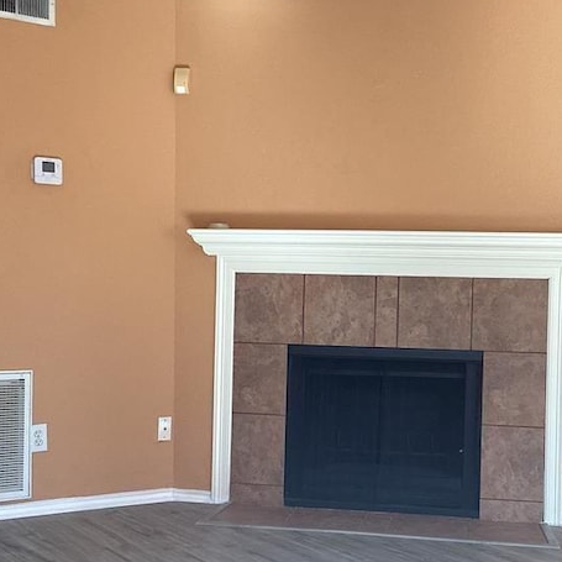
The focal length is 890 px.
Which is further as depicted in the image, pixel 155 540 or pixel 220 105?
pixel 220 105

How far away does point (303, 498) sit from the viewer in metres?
4.04

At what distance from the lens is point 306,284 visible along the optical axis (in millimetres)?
4042

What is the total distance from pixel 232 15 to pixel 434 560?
2.55 m

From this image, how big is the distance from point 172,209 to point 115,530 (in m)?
1.49

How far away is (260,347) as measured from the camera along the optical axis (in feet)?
13.4

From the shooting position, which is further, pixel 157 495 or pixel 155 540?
pixel 157 495

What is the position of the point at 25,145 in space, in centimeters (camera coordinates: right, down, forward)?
(-109, -58, 387)

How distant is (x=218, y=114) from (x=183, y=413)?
1.40 meters

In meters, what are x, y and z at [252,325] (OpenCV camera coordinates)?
(-0.13, 0.21, 4.10)

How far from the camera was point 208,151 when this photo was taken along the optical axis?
4.17 metres

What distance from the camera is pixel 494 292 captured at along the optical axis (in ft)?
12.7

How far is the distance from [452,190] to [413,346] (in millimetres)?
711

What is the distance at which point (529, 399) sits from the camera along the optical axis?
12.6 ft

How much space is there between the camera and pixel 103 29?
4.05 meters

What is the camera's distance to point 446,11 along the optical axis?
156 inches

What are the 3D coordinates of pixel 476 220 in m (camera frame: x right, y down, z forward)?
(0.86, -0.27, 3.92)

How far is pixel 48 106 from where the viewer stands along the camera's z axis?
3.92 metres

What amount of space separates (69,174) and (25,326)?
0.69 meters

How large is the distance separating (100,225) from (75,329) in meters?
0.48
